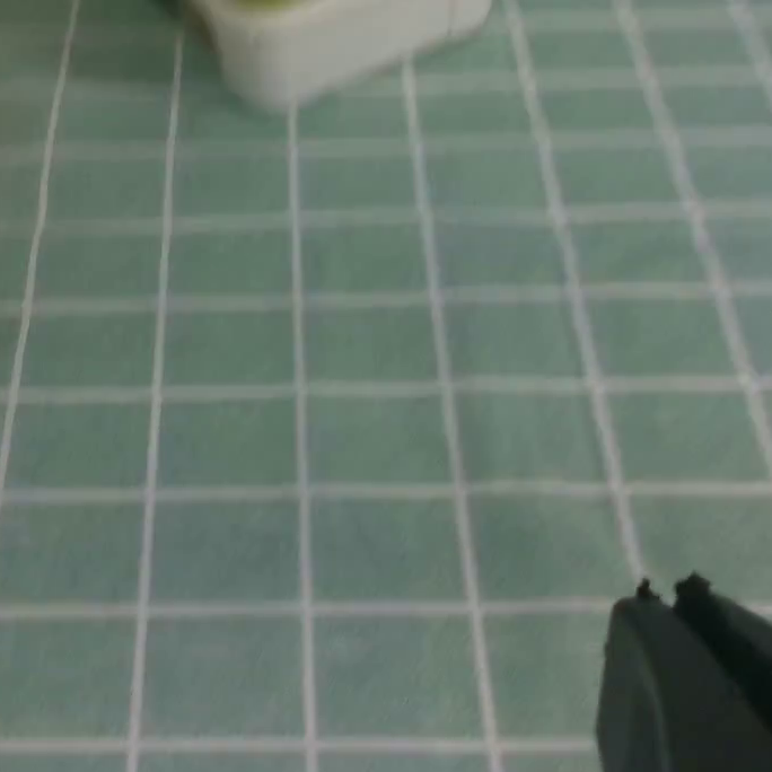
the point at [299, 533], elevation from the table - 0.0 in
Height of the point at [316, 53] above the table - 0.9 in
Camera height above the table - 11.0 in
